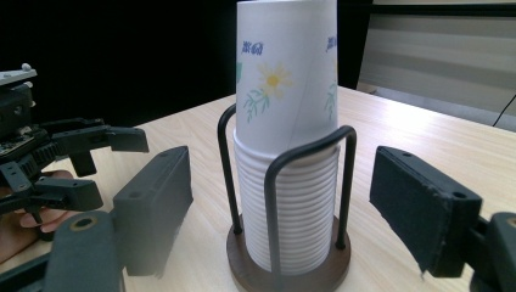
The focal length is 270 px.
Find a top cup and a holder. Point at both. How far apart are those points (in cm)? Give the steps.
Top cup: at (285, 28), depth ≈ 12.6 cm
Holder: at (323, 279), depth ≈ 19.8 cm
Offset across the image ≈ 16.0 cm
Depth offset = 19.8 − 12.6 = 7.2 cm
Total distance = √(offset across the image² + depth offset²) = √(16.0² + 7.2²) = 17.5 cm
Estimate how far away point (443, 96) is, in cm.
136.7
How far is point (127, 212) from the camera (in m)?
0.066
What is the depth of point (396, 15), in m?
1.408
